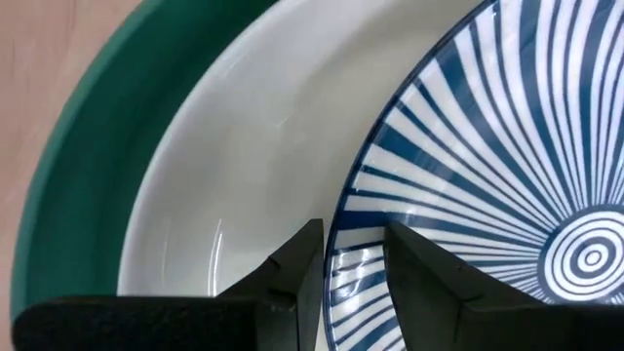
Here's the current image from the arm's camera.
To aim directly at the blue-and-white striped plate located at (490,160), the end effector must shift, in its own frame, up.
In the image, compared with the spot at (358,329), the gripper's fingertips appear higher.
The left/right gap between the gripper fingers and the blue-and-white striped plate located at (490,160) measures 5.1 cm right.
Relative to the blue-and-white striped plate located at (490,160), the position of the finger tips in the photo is lower.
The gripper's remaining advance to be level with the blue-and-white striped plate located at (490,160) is 0.9 cm.
